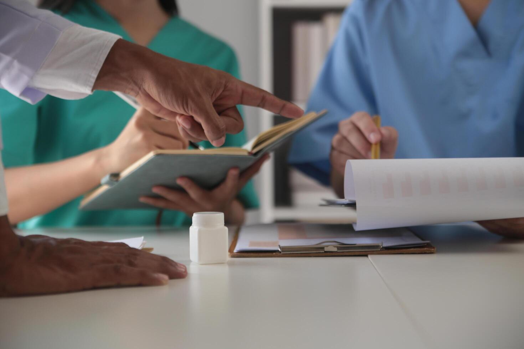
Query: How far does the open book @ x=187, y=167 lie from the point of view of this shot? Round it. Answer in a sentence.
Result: The range from the camera to the open book @ x=187, y=167 is 80cm.
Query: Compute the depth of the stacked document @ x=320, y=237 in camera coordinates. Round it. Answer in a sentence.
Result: From where the picture was taken, the stacked document @ x=320, y=237 is about 74cm away.
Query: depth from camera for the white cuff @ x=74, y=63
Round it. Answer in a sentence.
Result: By my estimate, the white cuff @ x=74, y=63 is 67cm from the camera.
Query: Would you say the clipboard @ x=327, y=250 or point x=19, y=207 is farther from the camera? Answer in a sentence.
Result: From the camera's viewpoint, the farther of the clipboard @ x=327, y=250 and point x=19, y=207 is point x=19, y=207.
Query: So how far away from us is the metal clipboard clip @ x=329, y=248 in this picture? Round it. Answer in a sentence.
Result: From where the picture was taken, the metal clipboard clip @ x=329, y=248 is about 69cm away.
